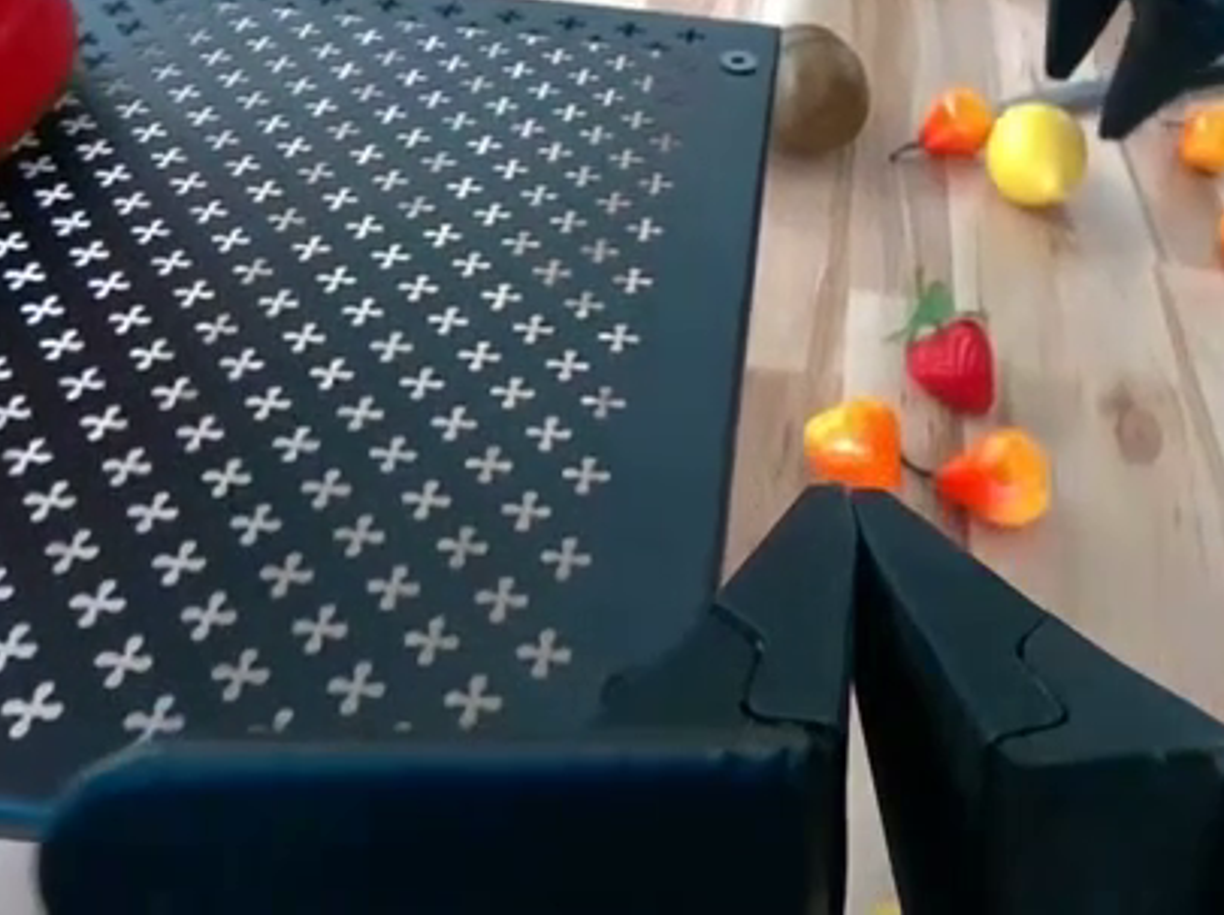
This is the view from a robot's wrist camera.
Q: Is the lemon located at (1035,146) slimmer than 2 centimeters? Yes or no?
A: no
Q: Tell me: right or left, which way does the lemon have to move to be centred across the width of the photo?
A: left
